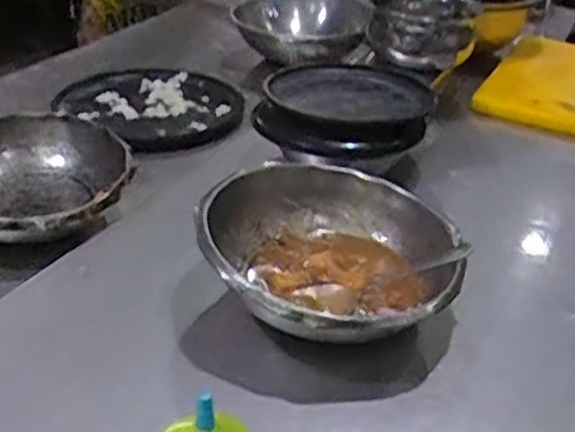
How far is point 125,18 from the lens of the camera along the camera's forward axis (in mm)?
2583

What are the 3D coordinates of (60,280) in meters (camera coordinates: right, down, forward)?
(-0.260, 0.075, 0.883)

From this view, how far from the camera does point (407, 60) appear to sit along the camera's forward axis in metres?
1.437

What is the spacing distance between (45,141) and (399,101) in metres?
0.568

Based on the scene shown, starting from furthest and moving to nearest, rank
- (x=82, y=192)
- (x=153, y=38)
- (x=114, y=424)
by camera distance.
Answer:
(x=153, y=38) → (x=82, y=192) → (x=114, y=424)

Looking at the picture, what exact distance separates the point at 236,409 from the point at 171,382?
0.076 metres

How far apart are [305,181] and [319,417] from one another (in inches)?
13.65

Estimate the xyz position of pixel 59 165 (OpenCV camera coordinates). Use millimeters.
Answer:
(-366, -80, 1236)

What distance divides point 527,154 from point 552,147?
4.6 cm

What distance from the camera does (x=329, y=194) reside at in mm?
984

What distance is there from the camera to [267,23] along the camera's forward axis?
2.058m

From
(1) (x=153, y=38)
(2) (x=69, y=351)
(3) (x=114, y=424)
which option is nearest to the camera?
(3) (x=114, y=424)

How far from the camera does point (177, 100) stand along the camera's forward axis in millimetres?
1665

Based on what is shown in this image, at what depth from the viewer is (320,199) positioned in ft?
3.256

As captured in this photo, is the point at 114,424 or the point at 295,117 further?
the point at 295,117

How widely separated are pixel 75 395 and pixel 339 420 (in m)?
0.257

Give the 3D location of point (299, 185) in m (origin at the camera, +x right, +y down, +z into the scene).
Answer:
(0.016, -0.039, 0.992)

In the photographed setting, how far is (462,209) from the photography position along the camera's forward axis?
3.734 ft

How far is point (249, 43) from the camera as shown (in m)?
1.925

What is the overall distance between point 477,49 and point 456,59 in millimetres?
84

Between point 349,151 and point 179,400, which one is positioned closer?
point 179,400

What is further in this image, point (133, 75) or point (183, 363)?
point (133, 75)

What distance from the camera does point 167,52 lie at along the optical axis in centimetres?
202.6
